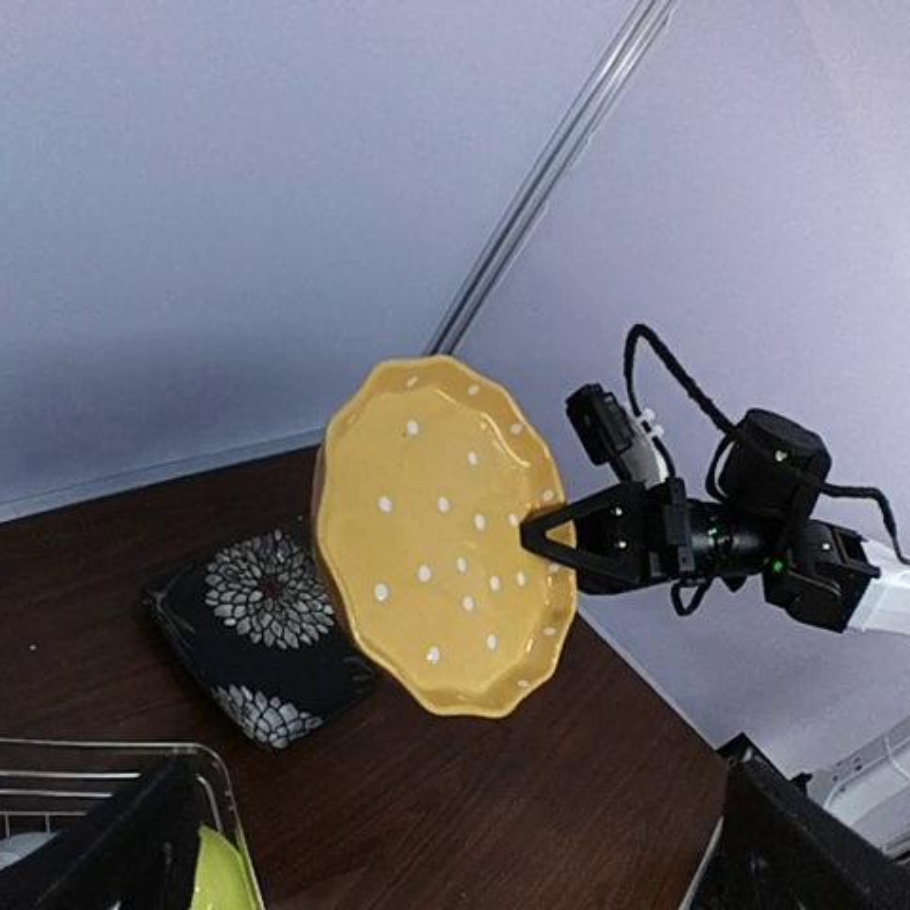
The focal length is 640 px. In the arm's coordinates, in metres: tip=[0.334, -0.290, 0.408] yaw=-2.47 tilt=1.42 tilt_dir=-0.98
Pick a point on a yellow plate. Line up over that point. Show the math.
Yellow plate: pixel (431, 473)
Going straight down, the gripper lands: below the picture
Gap right in the picture ≈ 0.030 m
Gap up in the picture ≈ 0.233 m
Picture right, in the arm's axes = (cos(yaw), sin(yaw)) = (cos(-2.47), sin(-2.47)) = (-0.783, -0.622)
Picture up, in the arm's axes = (-sin(yaw), cos(yaw)) = (0.622, -0.783)
Move = gap right × picture right + gap up × picture up = 0.030 × (-0.783, -0.622) + 0.233 × (0.622, -0.783) = (0.121, -0.201) m
New position = tip + move = (0.334, -0.290) + (0.121, -0.201) = (0.455, -0.491) m
Length of the move = √(0.121² + (-0.201)²) = 0.235 m
Lined up already (within 0.02 m)? 0.235 ≥ 0.02, so no
